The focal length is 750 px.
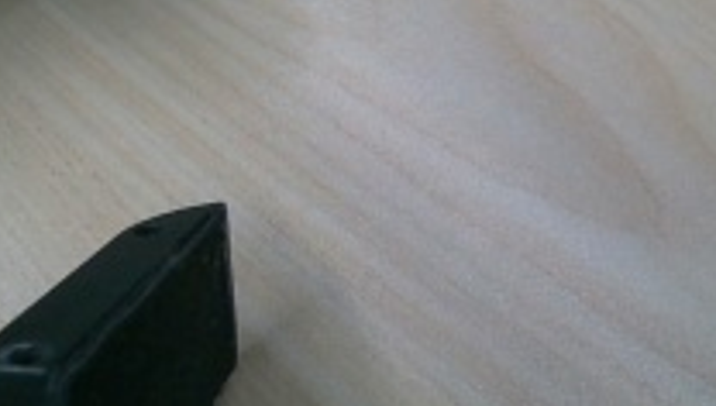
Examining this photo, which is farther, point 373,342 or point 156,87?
point 156,87

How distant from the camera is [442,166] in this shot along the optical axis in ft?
0.380

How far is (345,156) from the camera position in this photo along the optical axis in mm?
119

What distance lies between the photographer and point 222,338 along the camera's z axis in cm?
9.3

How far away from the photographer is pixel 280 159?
0.393 ft

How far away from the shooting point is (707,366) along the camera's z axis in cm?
9.6

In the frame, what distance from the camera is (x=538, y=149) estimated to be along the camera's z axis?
115 millimetres

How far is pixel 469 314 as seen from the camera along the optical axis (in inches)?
4.10

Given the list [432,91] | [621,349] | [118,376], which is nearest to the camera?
[118,376]

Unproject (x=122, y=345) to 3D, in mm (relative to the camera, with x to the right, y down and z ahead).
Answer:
(-19, 12, 66)

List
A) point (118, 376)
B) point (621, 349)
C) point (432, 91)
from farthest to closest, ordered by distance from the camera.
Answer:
point (432, 91) > point (621, 349) > point (118, 376)

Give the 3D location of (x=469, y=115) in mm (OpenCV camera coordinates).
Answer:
(18, -14, 119)

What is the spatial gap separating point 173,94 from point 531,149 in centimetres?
5.9

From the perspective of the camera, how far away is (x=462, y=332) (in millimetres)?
103

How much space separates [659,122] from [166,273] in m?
0.080

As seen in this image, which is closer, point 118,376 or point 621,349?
point 118,376

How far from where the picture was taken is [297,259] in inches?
4.39

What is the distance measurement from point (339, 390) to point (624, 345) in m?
0.039

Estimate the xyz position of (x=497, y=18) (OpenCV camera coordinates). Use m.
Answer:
(0.025, -0.032, 0.128)

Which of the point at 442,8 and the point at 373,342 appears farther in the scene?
the point at 442,8

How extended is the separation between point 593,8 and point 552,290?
5.4 centimetres

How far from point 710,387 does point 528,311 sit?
0.087 feet

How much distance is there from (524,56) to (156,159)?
0.062 m
